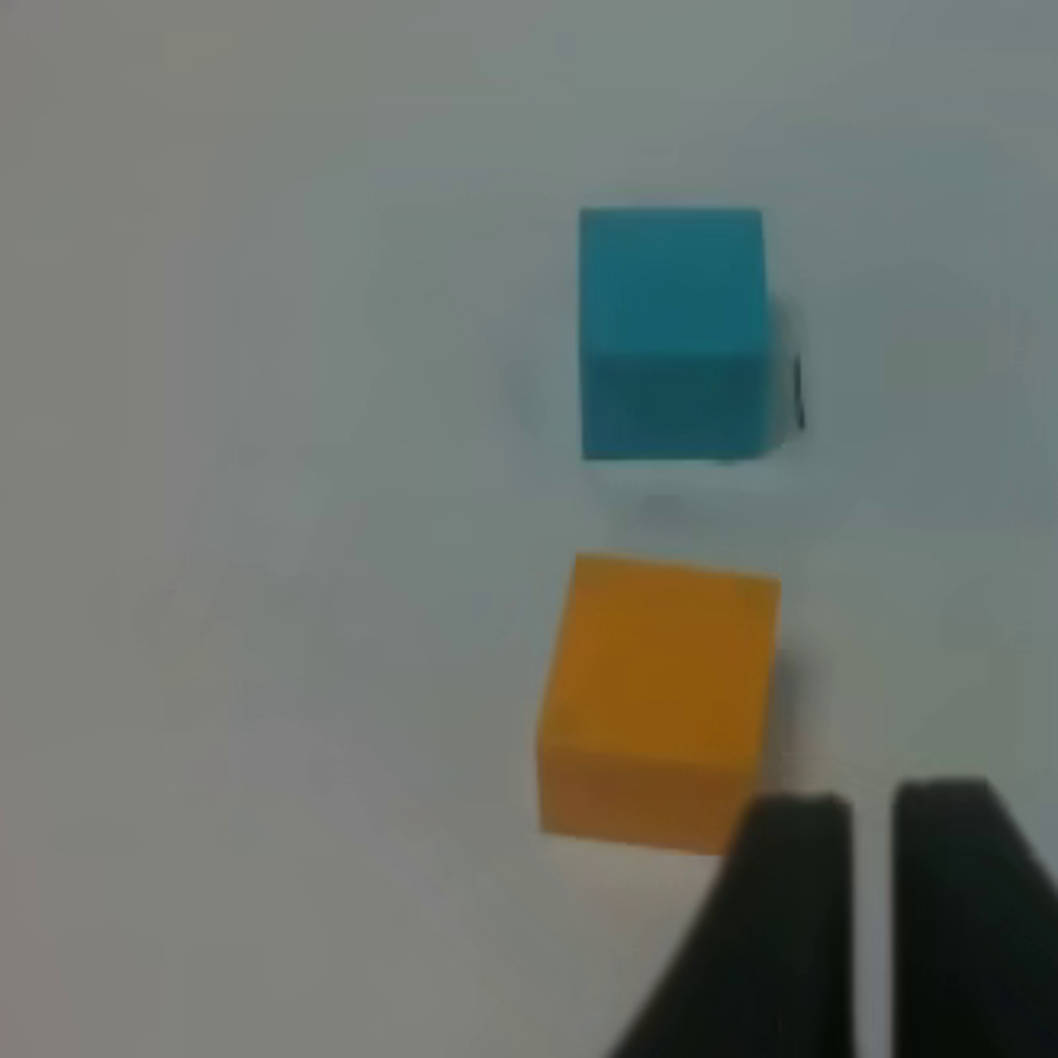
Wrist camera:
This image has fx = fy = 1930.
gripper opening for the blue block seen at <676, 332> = 0.040m
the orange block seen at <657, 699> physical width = 0.041m
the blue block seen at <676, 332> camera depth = 0.407m
